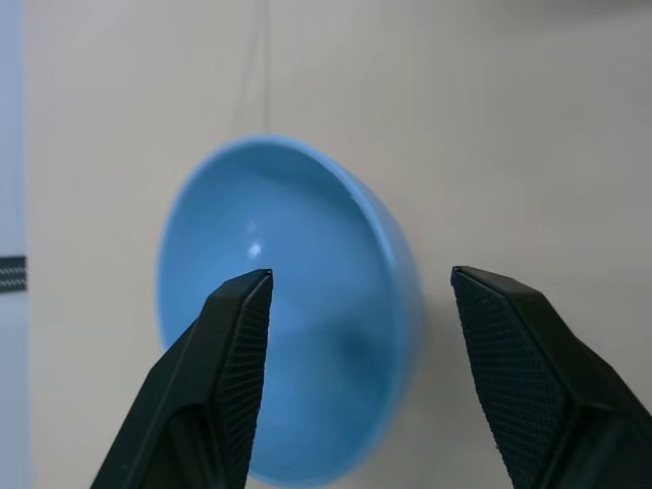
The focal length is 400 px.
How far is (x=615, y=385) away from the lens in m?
0.061

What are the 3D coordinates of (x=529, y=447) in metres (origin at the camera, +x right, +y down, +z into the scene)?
(0.035, 0.034, 0.068)

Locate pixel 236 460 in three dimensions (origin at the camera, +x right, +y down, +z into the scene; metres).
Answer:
(-0.015, 0.037, 0.069)

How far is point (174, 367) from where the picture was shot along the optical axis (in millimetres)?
64

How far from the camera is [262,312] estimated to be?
89mm

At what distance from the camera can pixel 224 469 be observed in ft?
0.214

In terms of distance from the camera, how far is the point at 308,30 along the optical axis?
0.701 feet

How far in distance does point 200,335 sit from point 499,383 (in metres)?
0.057

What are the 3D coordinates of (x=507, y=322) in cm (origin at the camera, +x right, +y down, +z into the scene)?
(3.3, 1.4, 7.3)

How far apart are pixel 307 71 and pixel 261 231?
9.1 cm

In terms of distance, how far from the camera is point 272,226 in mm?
194

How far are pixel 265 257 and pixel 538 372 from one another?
0.148 meters

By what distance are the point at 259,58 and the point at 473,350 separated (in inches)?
8.41

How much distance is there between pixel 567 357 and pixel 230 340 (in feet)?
0.180

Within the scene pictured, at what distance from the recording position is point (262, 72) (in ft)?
0.780

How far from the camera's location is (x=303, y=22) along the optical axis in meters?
0.216

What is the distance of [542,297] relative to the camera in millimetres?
76

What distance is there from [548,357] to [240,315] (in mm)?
52
